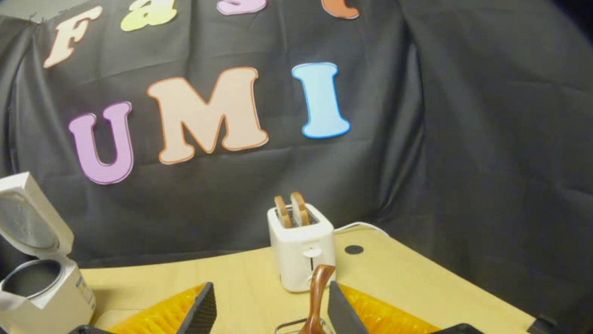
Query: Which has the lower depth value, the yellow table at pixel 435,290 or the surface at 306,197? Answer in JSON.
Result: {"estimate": "yellow table at pixel 435,290"}
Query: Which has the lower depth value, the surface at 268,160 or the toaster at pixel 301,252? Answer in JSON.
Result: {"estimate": "toaster at pixel 301,252"}
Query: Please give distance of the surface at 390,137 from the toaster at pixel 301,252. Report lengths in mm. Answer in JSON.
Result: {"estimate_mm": 639}
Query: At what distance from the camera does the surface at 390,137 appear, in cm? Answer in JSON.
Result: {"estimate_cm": 87.3}
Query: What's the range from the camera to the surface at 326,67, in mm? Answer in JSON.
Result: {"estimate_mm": 822}
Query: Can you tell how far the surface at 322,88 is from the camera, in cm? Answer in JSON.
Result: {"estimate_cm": 81.9}
